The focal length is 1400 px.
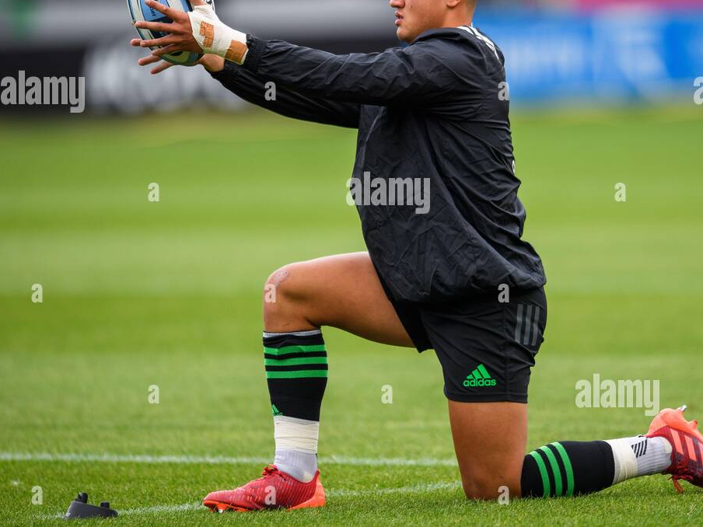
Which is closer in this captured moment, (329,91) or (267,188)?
(329,91)

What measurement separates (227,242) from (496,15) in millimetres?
12682

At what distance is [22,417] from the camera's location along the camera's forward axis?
729 cm

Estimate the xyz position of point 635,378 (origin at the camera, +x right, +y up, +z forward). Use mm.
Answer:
(1607, -653, 7889)

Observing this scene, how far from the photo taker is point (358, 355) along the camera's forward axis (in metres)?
9.28

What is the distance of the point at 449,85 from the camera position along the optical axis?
16.3ft

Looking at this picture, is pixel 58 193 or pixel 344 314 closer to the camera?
pixel 344 314

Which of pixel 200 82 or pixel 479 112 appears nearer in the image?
pixel 479 112

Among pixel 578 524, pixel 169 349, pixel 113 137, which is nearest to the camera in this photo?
pixel 578 524

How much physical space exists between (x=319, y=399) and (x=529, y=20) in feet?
70.2

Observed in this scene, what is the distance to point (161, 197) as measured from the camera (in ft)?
61.1

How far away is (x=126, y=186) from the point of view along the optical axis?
1963 cm

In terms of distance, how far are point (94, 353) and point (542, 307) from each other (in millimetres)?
4686

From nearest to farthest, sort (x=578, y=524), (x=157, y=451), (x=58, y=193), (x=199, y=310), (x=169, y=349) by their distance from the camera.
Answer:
(x=578, y=524)
(x=157, y=451)
(x=169, y=349)
(x=199, y=310)
(x=58, y=193)

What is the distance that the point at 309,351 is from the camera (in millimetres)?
5219

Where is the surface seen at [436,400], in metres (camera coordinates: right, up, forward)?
(0.47, -0.75, 7.67)

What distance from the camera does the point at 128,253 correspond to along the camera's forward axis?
555 inches

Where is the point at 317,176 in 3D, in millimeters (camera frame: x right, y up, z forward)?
(-504, 1294, 20870)

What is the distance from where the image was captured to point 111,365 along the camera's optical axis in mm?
8771

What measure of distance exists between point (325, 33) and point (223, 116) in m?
2.84

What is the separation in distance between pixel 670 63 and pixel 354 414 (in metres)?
19.7

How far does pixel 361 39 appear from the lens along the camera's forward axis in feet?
83.9

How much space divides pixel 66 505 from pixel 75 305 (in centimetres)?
596
